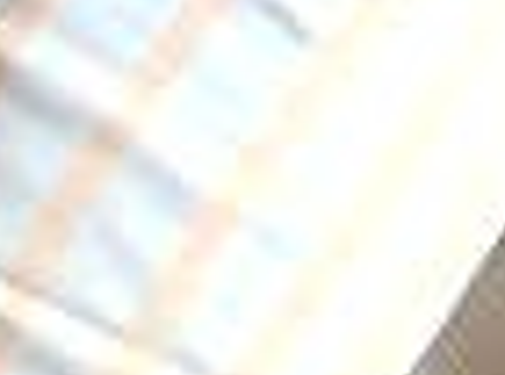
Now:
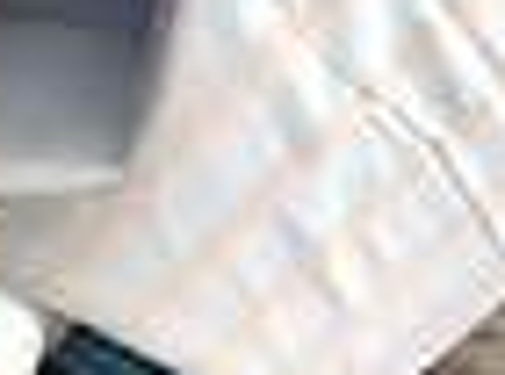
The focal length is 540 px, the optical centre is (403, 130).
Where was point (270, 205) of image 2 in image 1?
out of view
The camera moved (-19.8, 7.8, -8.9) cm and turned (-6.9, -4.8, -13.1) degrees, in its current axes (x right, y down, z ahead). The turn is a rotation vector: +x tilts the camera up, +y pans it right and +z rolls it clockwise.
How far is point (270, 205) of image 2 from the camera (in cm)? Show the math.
In image 1: out of view, so can't triangulate
Depth: about 33.5 cm
